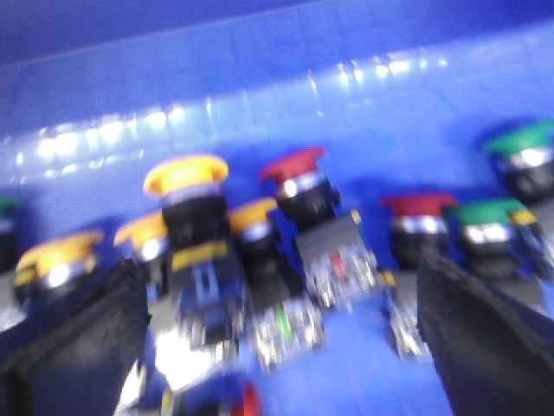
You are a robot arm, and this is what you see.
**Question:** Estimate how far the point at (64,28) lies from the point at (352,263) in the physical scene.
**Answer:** 7.7 inches

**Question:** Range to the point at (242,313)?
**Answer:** 6.7 inches

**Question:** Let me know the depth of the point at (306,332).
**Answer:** 8.0 inches

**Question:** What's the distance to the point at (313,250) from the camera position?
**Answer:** 8.2 inches

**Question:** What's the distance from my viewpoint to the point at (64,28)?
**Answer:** 9.0 inches

